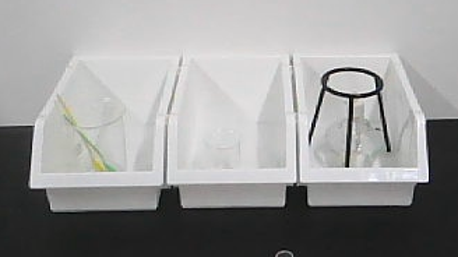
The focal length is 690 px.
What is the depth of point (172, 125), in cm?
83.1
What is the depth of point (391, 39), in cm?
99.2
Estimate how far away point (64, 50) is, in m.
0.985
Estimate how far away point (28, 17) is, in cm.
96.9
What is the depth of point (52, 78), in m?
1.006
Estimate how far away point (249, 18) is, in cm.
97.8
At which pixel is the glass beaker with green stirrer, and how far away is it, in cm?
(101, 127), 100.3 cm
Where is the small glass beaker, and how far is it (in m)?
(221, 145), 0.966 m
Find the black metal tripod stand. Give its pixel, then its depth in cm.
(376, 91), 99.6 cm
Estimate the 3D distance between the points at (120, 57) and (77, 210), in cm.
23.6
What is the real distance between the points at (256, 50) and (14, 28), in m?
0.345
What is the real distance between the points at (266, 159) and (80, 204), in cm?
25.3
